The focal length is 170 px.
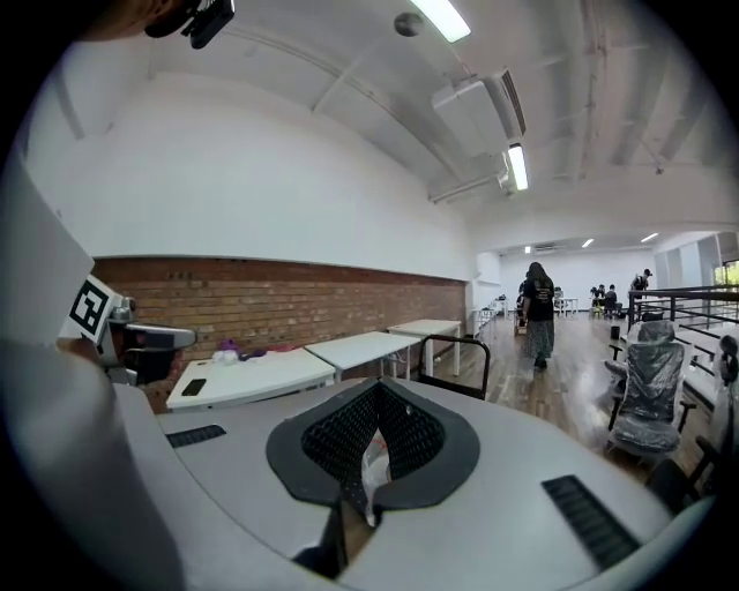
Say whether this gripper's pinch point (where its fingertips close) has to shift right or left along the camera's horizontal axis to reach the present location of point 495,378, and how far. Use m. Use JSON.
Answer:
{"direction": "right", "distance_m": 1.539}

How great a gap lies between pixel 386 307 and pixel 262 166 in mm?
1812

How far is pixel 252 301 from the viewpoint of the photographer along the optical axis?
109.2cm

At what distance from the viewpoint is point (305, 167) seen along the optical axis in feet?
4.045

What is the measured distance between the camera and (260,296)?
1.134 m

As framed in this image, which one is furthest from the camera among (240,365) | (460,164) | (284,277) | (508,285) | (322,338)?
(508,285)

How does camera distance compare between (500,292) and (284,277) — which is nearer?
(284,277)

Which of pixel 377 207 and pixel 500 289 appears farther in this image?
pixel 500 289

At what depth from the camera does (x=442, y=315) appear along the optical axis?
306.0 centimetres

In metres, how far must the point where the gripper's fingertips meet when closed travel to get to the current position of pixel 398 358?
1.590

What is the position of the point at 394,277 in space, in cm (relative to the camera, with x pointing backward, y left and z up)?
(-216.8, -19.6, 22.4)

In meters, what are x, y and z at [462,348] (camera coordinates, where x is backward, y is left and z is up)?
(-3.270, -1.702, -1.073)

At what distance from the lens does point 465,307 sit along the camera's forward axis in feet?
13.003

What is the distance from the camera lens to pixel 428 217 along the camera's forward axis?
8.557ft

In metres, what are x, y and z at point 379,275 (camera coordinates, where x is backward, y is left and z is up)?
(-1.982, -0.007, 0.231)

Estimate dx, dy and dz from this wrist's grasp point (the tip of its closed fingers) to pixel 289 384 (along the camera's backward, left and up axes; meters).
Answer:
(-0.602, 0.411, -0.366)

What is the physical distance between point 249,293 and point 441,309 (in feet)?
9.340

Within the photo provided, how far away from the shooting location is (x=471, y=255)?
384.1cm

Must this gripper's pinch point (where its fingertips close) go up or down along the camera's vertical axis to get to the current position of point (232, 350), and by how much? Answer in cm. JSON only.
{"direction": "down", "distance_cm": 28.0}

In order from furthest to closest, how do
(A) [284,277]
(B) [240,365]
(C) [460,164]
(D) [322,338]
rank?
(C) [460,164] > (D) [322,338] > (A) [284,277] > (B) [240,365]

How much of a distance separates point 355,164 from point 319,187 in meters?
0.603

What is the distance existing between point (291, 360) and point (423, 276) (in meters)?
2.186

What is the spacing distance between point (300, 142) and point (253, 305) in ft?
4.769

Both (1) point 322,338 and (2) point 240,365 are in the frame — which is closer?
(2) point 240,365

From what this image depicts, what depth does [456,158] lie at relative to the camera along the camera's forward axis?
2.231 m

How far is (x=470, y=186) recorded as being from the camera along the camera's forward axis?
2246mm

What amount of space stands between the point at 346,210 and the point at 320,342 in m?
1.234
